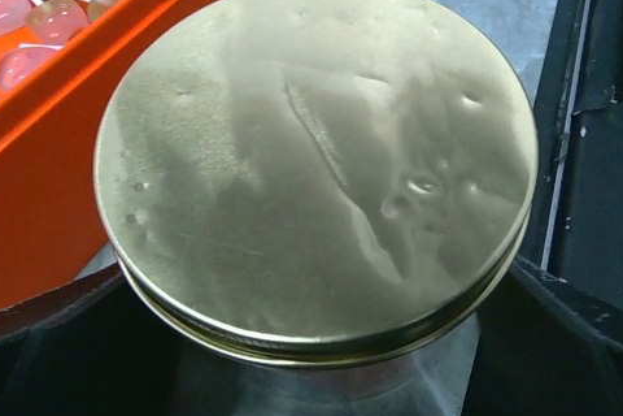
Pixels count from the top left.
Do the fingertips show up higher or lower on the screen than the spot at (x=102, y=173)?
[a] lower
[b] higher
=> [a]
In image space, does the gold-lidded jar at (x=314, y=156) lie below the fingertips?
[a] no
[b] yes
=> [a]
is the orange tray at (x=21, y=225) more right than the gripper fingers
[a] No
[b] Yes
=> [a]
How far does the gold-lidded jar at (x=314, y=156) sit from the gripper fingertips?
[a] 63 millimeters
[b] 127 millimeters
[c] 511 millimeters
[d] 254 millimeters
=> [a]
